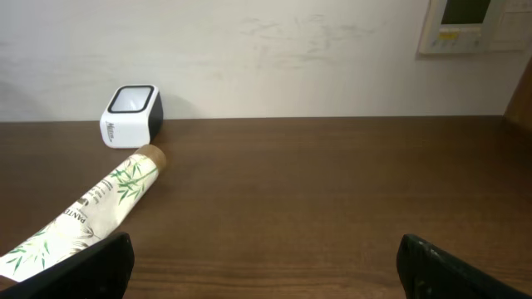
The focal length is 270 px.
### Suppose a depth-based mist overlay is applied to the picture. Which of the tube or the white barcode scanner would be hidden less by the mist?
the tube

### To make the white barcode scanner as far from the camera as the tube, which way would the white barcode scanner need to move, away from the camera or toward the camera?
toward the camera

